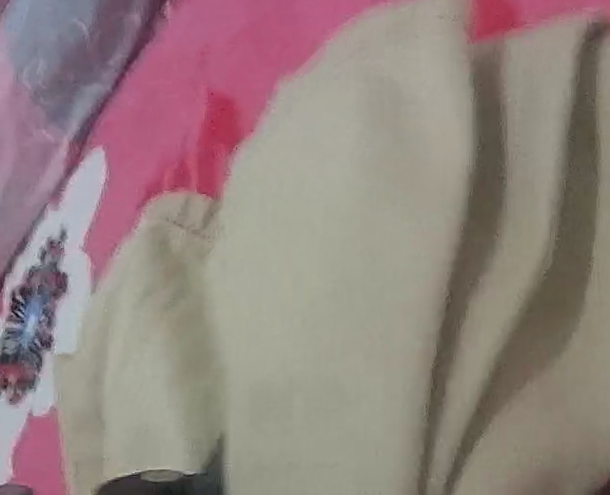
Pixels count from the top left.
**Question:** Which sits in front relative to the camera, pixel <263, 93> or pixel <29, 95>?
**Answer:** Pixel <263, 93>.

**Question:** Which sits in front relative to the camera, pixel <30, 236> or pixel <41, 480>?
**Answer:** Pixel <41, 480>.

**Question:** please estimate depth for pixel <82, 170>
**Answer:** ~51 centimeters.

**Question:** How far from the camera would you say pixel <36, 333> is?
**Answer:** ~47 centimeters.

